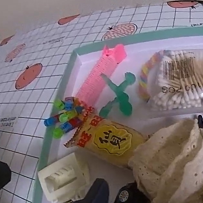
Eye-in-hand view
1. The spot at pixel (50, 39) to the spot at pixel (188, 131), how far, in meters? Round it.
Around 0.42 meters
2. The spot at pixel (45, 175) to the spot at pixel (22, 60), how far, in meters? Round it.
Around 0.35 meters
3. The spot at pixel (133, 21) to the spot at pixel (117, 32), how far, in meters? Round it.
Around 0.04 meters
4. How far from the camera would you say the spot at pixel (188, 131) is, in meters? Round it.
Around 0.14 meters
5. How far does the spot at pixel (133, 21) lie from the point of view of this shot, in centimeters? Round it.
Around 37 centimeters
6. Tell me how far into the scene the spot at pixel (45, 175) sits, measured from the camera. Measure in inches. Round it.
Around 8 inches
